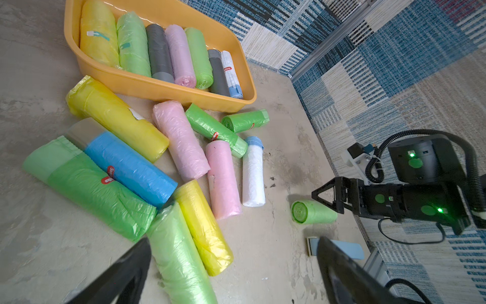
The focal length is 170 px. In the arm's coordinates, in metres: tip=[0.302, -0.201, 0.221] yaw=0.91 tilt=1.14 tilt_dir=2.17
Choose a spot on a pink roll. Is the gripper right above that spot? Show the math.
Pink roll: at (171, 120)
Going straight down, the gripper lands at: (161, 255)
Error right in the image ≈ -0.028 m, ignoring height (the point only appears right of the landing spot because of the viewpoint)
Error up in the image ≈ 0.181 m
Image right, in the arm's axes = (cos(yaw), sin(yaw)) = (cos(0.91), sin(0.91)) = (0.614, 0.790)
Image up, in the arm's axes = (-sin(yaw), cos(yaw)) = (-0.790, 0.614)
Move = error right × image right + error up × image up = -0.028 × (0.614, 0.790) + 0.181 × (-0.790, 0.614) = (-0.160, 0.089) m
Target = tip + move = (0.302, -0.201) + (-0.160, 0.089) = (0.142, -0.112) m
Length of the move = √((-0.160)² + 0.089²) = 0.183 m
Lined up (within 0.02 m)? 0.183 ≥ 0.02, so no
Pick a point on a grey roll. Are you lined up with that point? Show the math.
Grey roll: at (161, 64)
Going straight down, the gripper lands at: (161, 255)
Error right in the image ≈ -0.069 m
Error up in the image ≈ 0.279 m
Image right, in the arm's axes = (cos(yaw), sin(yaw)) = (cos(0.91), sin(0.91)) = (0.614, 0.790)
Image up, in the arm's axes = (-sin(yaw), cos(yaw)) = (-0.790, 0.614)
Move = error right × image right + error up × image up = -0.069 × (0.614, 0.790) + 0.279 × (-0.790, 0.614) = (-0.263, 0.117) m
Target = tip + move = (0.302, -0.201) + (-0.263, 0.117) = (0.039, -0.084) m
Length of the move = √((-0.263)² + 0.117²) = 0.288 m
Lined up (within 0.02 m)? 0.288 ≥ 0.02, so no
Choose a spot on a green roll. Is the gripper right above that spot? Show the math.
Green roll: at (58, 163)
Going straight down, the gripper lands at: (161, 255)
Error right in the image ≈ -0.129 m
Error up in the image ≈ 0.078 m
Image right, in the arm's axes = (cos(yaw), sin(yaw)) = (cos(0.91), sin(0.91)) = (0.614, 0.790)
Image up, in the arm's axes = (-sin(yaw), cos(yaw)) = (-0.790, 0.614)
Move = error right × image right + error up × image up = -0.129 × (0.614, 0.790) + 0.078 × (-0.790, 0.614) = (-0.141, -0.054) m
Target = tip + move = (0.302, -0.201) + (-0.141, -0.054) = (0.161, -0.255) m
Length of the move = √((-0.141)² + (-0.054)²) = 0.151 m
Lined up (within 0.02 m)? 0.151 ≥ 0.02, so no
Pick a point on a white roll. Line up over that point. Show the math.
White roll: at (254, 188)
Going straight down, the gripper lands at: (161, 255)
Error right in the image ≈ 0.154 m
Error up in the image ≈ 0.112 m
Image right, in the arm's axes = (cos(yaw), sin(yaw)) = (cos(0.91), sin(0.91)) = (0.614, 0.790)
Image up, in the arm's axes = (-sin(yaw), cos(yaw)) = (-0.790, 0.614)
Move = error right × image right + error up × image up = 0.154 × (0.614, 0.790) + 0.112 × (-0.790, 0.614) = (0.006, 0.190) m
Target = tip + move = (0.302, -0.201) + (0.006, 0.190) = (0.308, -0.011) m
Length of the move = √(0.006² + 0.190²) = 0.190 m
Lined up before moving (within 0.02 m)? 0.190 ≥ 0.02, so no
